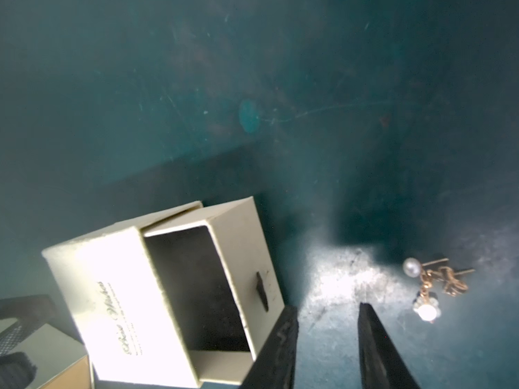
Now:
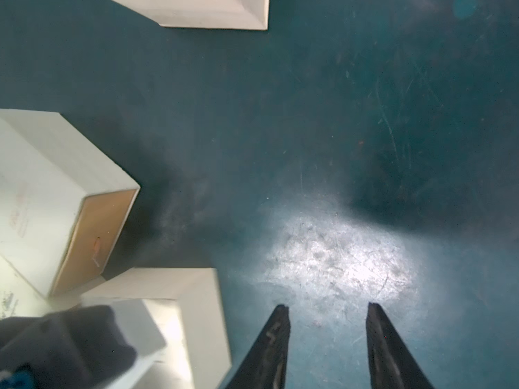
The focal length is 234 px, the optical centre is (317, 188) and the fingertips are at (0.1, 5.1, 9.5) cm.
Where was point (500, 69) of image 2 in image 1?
[304, 163]
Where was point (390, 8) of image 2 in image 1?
[195, 143]
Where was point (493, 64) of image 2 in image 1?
[297, 161]
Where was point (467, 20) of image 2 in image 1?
[257, 131]
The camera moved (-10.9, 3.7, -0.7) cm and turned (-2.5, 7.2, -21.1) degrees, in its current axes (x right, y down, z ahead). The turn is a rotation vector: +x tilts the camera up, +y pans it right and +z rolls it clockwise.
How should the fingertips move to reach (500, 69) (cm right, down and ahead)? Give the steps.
Match in image 1: (304, 163)
Lens distortion: small
Without the rotation = (304, 163) rotated by (2.5, -7.2, 21.1) degrees = (287, 144)
Disparity in x = 287 − 500 = -213 px
Pixels from centre = 287 − 317 = -30 px
Depth = (focal length × move right − pixels from centre × move ahead) / disparity = (234 × (-10.9) − (-30) × (-0.7)) / (-213) = (-2550.6 − 21) / (-213) = -2571.6 / (-213) = 12.1 cm
Right of the camera ≈ 9.5 cm
Down from the camera ≈ -5.8 cm
From the fingertips = (right, down, depth) − fingertips = (9.5, -5.8, 12.1) − (0.1, 5.1, 9.5) = (9.4, -10.9, 2.6) cm
Between the fingers? no
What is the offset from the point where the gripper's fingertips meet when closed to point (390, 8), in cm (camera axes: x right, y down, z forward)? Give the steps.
Match in image 1: (195, 143)
Lens distortion: small
Without the rotation = (195, 143) rotated by (2.5, -7.2, 21.1) degrees = (183, 78)
Disparity in x = 183 − 390 = -207 px
Pixels from centre = 183 − 317 = -134 px
Depth = (focal length × move right − pixels from centre × move ahead) / disparity = (234 × (-10.9) − (-134) × (-0.7)) / (-207) = (-2550.6 − 93.8) / (-207) = -2644.4 / (-207) = 12.8 cm
Right of the camera ≈ 4.0 cm
Down from the camera ≈ -9.2 cm
From the fingertips = (right, down, depth) − fingertips = (4.0, -9.2, 12.8) − (0.1, 5.1, 9.5) = (3.9, -14.3, 3.3) cm
Between the fingers? no
